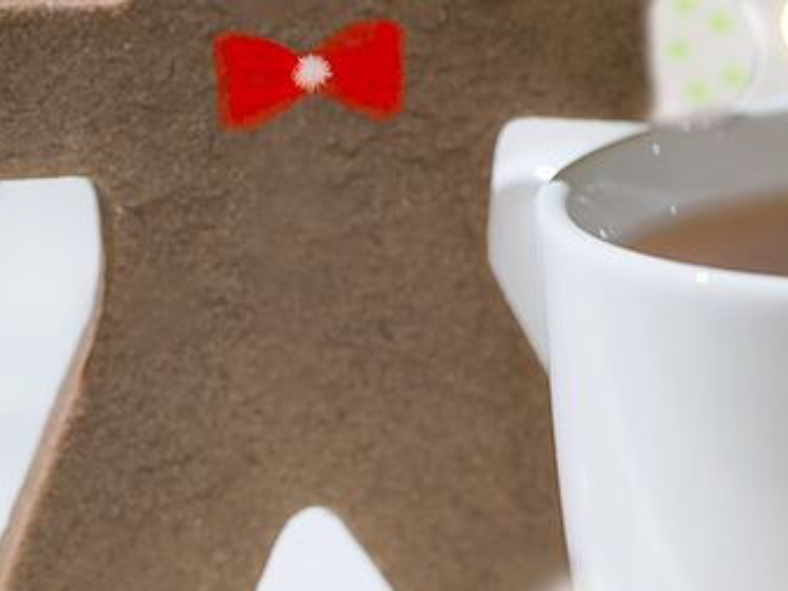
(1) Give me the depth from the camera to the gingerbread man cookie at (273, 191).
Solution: Approximately 380 mm
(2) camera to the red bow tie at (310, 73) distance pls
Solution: Approximately 380 mm
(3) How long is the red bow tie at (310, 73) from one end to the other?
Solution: Approximately 18 mm
